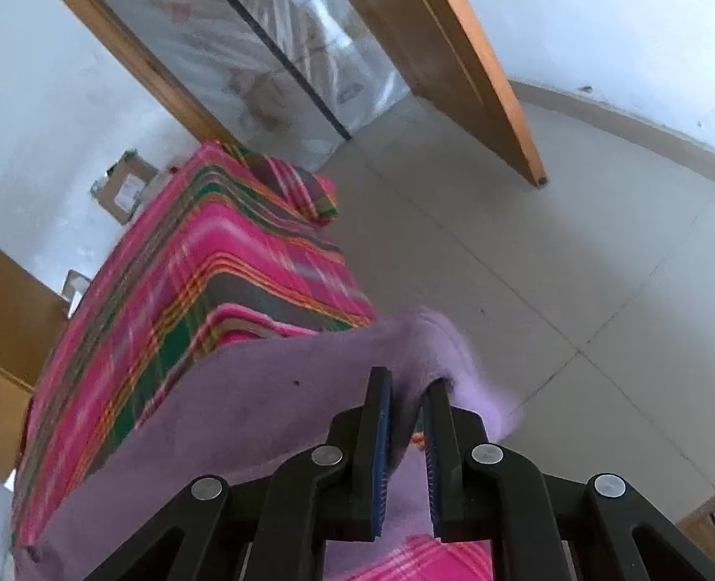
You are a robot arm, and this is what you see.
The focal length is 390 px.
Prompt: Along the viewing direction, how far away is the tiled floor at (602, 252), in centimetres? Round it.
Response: I'd say 80 centimetres.

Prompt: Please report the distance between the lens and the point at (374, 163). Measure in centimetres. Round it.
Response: It's about 160 centimetres away.

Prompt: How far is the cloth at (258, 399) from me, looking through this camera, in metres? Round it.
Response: Roughly 0.16 metres.

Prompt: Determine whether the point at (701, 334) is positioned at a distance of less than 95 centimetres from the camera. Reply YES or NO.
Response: YES.

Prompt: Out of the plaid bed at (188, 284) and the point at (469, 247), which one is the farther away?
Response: The point at (469, 247).

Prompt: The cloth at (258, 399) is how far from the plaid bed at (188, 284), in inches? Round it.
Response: Somewhere around 6 inches.

